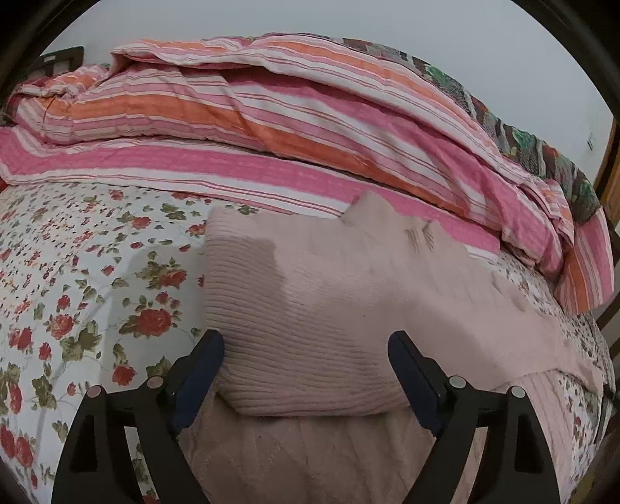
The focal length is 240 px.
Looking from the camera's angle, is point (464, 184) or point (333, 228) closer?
point (333, 228)

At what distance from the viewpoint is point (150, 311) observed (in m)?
0.124

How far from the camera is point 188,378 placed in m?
0.072

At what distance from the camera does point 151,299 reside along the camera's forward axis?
0.428 ft

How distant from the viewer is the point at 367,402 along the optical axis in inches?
4.46

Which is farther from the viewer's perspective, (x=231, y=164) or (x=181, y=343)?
(x=231, y=164)

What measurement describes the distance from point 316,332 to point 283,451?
0.069m

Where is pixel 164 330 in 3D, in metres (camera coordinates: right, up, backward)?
(-0.083, -0.036, -0.119)

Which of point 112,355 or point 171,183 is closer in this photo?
point 112,355

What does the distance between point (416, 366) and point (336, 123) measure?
28.1 cm

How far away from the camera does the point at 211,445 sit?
82mm

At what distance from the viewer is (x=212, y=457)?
0.254ft

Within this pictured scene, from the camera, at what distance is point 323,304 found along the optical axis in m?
0.150

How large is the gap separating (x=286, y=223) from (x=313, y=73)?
19.6cm

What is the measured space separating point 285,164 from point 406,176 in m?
0.172

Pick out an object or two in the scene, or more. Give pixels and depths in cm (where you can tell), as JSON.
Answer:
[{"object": "pale pink ribbed knit garment", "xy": [329, 310], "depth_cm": 14.8}, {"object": "floral bedsheet", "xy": [78, 279]}]

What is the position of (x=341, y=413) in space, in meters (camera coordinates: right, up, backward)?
(0.019, -0.076, -0.109)

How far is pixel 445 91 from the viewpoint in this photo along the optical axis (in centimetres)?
29.9
